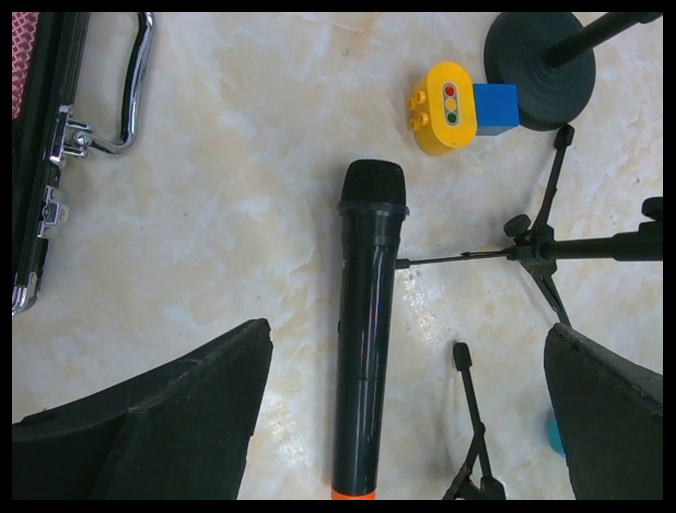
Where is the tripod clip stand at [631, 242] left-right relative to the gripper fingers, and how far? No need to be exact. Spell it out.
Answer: right by fourteen centimetres
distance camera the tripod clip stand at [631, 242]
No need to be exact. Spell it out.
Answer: twenty-nine centimetres
